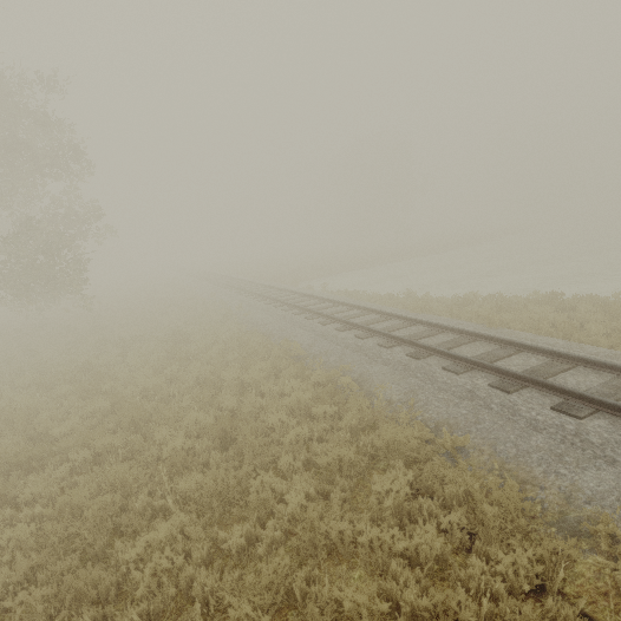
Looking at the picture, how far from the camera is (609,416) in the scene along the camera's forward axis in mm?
5793

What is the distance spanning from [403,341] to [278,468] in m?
5.43

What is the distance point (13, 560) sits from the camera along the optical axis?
4.98 m

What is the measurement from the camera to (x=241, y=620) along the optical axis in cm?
364

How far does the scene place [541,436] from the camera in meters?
5.74

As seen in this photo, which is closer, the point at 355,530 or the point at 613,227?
the point at 355,530

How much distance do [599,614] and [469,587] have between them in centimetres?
120

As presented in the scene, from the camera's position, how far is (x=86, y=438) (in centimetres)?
757

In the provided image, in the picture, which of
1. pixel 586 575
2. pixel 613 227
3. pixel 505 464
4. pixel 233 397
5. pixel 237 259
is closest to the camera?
pixel 586 575

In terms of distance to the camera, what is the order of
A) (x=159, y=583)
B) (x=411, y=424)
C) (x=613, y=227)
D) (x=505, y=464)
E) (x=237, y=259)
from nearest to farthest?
(x=159, y=583), (x=505, y=464), (x=411, y=424), (x=613, y=227), (x=237, y=259)

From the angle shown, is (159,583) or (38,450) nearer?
(159,583)

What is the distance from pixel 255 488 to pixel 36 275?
54.9 feet

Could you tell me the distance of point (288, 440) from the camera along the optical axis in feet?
21.8

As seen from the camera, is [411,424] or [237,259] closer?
[411,424]

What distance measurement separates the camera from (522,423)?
241 inches

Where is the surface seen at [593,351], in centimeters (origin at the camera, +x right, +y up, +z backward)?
(655, -96, -871)

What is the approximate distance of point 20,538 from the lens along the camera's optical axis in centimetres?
511

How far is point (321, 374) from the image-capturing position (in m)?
9.40
